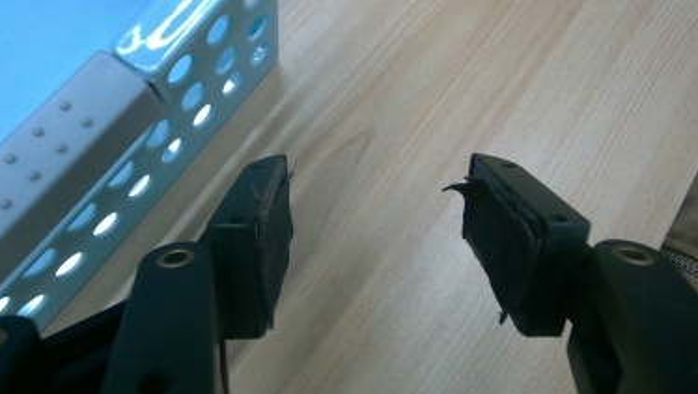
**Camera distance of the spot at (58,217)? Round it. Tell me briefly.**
In camera coordinates, the spot at (58,217) has a depth of 7 centimetres.

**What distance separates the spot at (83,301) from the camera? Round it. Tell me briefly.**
Measured from the camera, the spot at (83,301) is 14 centimetres away.

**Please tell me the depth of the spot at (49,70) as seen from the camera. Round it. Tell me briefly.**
The camera is separated from the spot at (49,70) by 15 centimetres.

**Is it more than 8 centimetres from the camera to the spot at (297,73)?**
Yes.

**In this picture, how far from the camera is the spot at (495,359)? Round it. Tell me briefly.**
Seen from the camera, the spot at (495,359) lies at a depth of 15 centimetres.

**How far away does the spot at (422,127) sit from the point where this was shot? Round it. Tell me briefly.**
The distance between the lens and the spot at (422,127) is 17 centimetres.

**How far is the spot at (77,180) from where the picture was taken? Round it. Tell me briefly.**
The distance between the lens and the spot at (77,180) is 7 centimetres.

